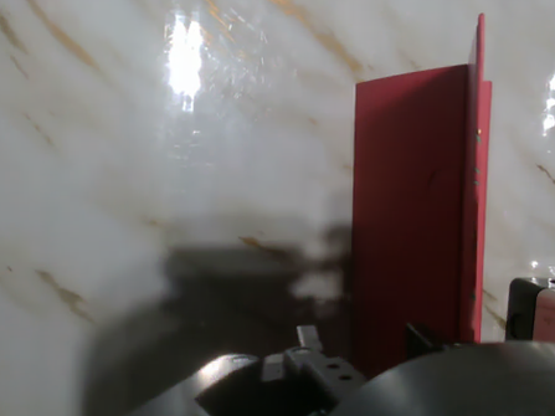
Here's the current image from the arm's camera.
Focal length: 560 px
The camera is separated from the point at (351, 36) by 41 cm.
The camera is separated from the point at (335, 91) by 42 cm.
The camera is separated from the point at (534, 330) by 42 cm.
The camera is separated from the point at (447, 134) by 33 cm.
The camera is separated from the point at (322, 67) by 41 cm.
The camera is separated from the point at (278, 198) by 42 cm.
